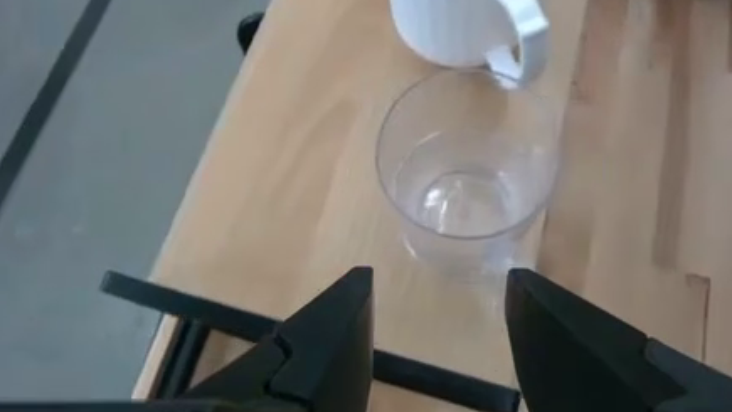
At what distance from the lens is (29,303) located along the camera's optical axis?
1.43 metres

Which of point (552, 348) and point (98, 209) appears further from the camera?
point (98, 209)

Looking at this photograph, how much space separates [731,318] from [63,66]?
184.7 centimetres

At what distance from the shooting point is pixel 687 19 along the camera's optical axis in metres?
0.47

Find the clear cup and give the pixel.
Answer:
(463,194)

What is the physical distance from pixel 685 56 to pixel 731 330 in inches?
9.30

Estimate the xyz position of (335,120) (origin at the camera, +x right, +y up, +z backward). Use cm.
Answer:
(-1.7, 5.0, -31.8)

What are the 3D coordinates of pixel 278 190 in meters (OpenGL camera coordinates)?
(-0.048, 0.009, -0.307)

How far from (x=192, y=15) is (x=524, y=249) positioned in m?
1.66

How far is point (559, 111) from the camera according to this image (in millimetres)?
299

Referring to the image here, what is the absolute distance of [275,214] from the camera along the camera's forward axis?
0.994ft

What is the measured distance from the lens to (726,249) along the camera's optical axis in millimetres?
398

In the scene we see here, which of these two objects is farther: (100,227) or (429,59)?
(100,227)

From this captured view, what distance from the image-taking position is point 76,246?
1.46 metres

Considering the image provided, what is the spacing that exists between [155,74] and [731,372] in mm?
1616

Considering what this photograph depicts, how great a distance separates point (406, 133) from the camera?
30.8 cm

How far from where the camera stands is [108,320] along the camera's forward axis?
1374 millimetres

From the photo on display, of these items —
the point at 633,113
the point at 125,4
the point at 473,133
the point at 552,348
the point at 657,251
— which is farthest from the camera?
the point at 125,4
